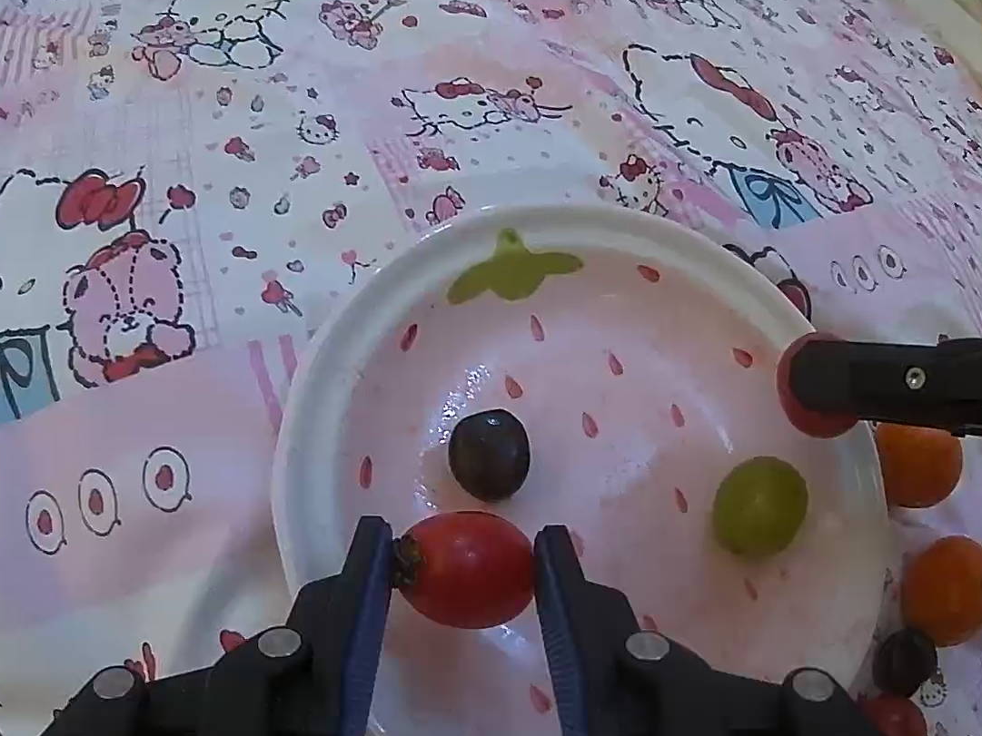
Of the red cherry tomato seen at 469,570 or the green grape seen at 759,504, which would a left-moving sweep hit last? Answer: The red cherry tomato.
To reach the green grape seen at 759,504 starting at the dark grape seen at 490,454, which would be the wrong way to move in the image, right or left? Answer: Left.
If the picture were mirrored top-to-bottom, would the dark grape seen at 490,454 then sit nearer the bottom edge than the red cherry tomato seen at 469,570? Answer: Yes.
